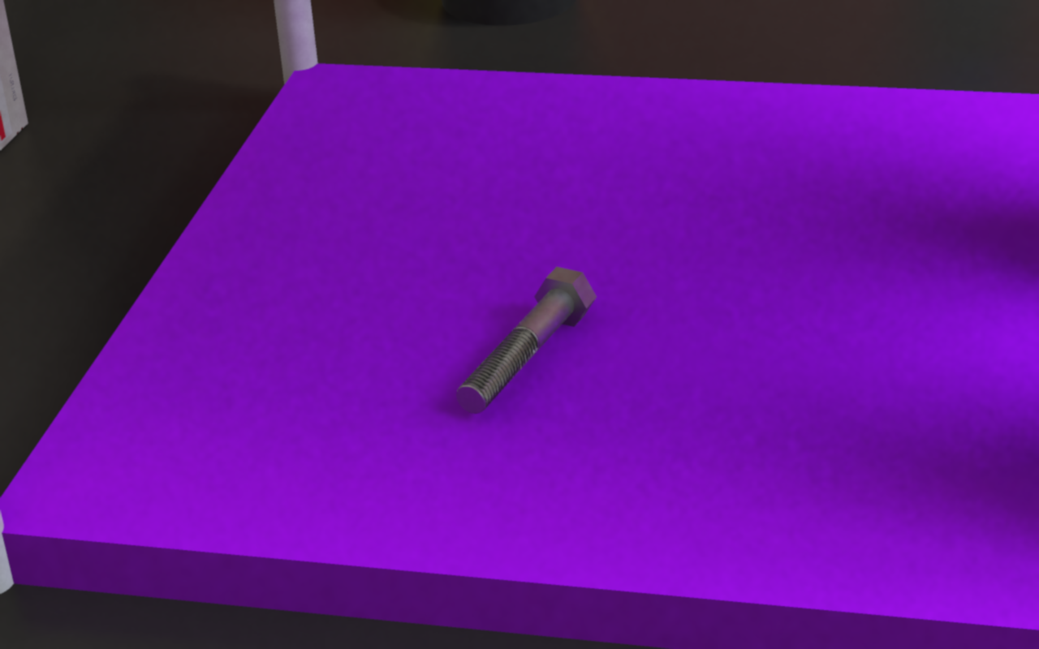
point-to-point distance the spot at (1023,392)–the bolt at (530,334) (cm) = 11.5
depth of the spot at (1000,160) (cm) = 57.2
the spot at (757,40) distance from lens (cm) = 68.1
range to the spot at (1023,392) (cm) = 47.7
